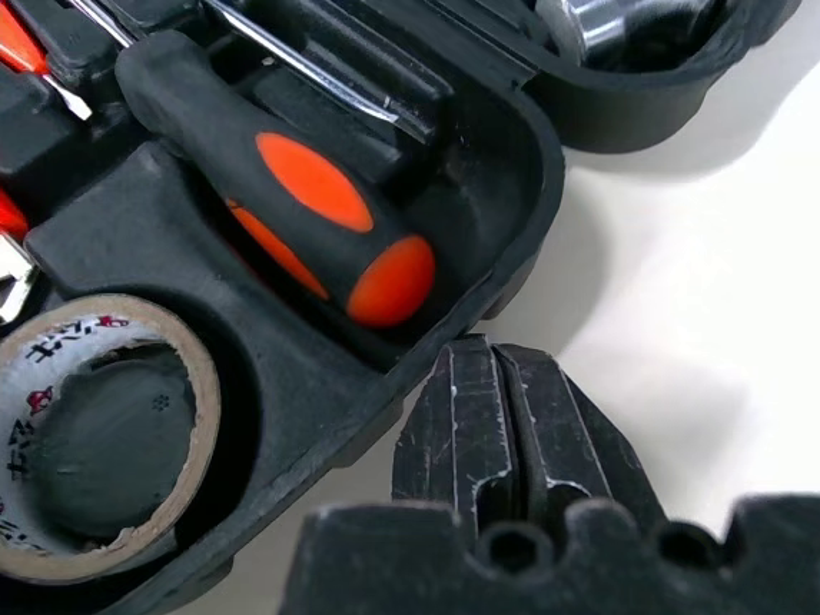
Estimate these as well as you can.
(1) I'd like the real length of the screwdriver handle seen at (329, 228), please.
(A) 57.3 centimeters (B) 9.4 centimeters (C) 17.2 centimeters (D) 31.4 centimeters
Solution: B
(2) How wide does the screwdriver handle seen at (329, 228) measure?
(A) 4.8 centimeters (B) 2.2 centimeters
Solution: B
(3) How far back from the lens is the screwdriver handle seen at (329, 228)?
(A) 23.8 centimeters (B) 6.0 centimeters (C) 3.0 centimeters (D) 12.0 centimeters
Solution: D
(4) Work out how far the screwdriver handle seen at (329, 228) is from the tape roll seen at (52, 346).
(A) 7.0 centimeters (B) 4.8 centimeters
Solution: A
(5) Find the distance between the tape roll and the camera.
(A) 23.1 centimeters (B) 41.6 centimeters (C) 75.2 centimeters (D) 12.8 centimeters
Solution: D
